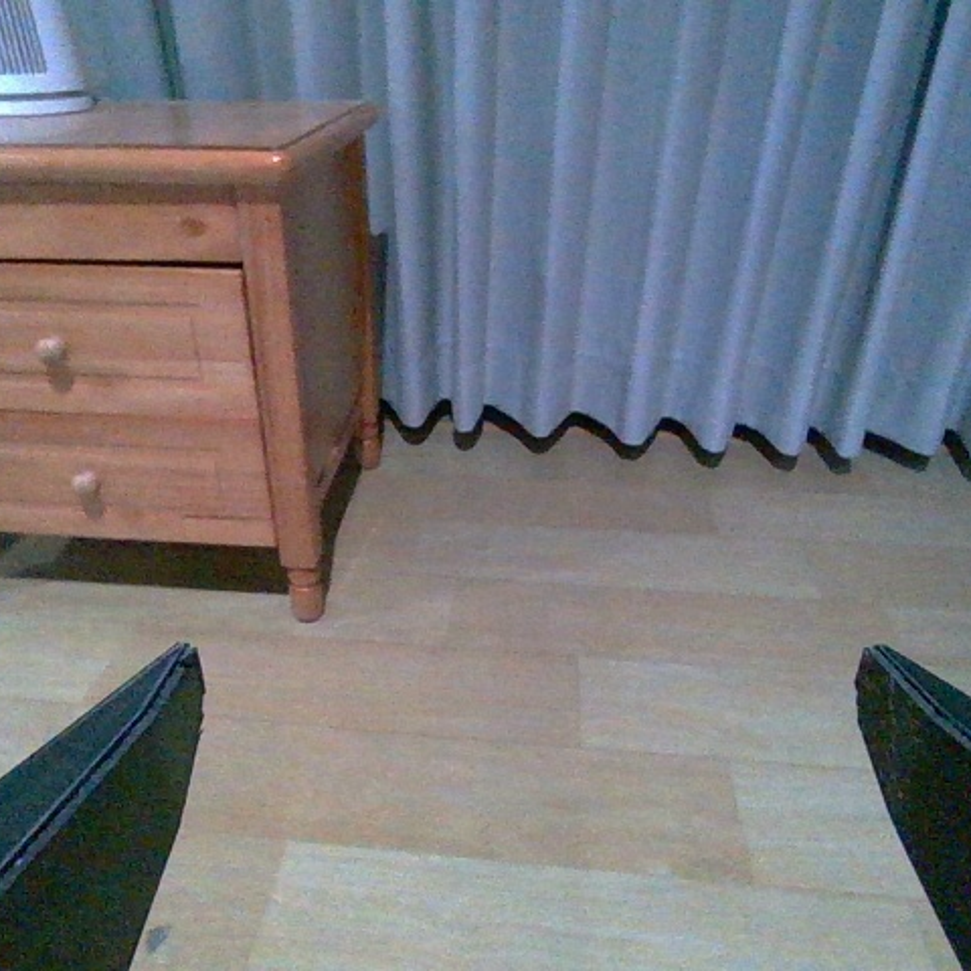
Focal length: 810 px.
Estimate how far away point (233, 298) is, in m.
0.715
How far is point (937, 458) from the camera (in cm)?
119.2
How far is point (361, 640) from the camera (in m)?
0.920
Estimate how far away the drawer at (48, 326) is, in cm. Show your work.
Actual size ≈ 13.8 cm
Opposite edges: (46, 409), (50, 265)
Apparent size = √((50 − 46)² + (409 − 265)²) = 144 px
Depth = focal length × actual size / apparent size = 810 × 13.8 / 144 = 77.6 cm
